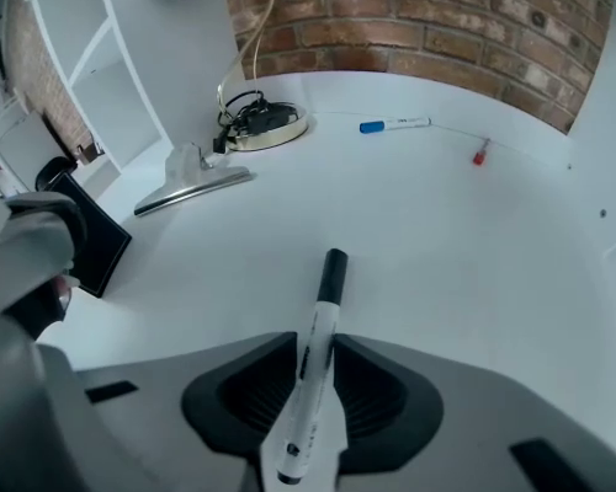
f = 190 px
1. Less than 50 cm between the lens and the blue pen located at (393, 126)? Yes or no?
Yes
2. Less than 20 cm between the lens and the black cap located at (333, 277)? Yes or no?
Yes
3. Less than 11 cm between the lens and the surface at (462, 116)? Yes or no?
No
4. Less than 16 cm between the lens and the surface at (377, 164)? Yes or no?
No
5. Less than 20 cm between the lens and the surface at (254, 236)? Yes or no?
Yes
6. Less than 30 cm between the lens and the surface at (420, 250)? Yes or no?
Yes
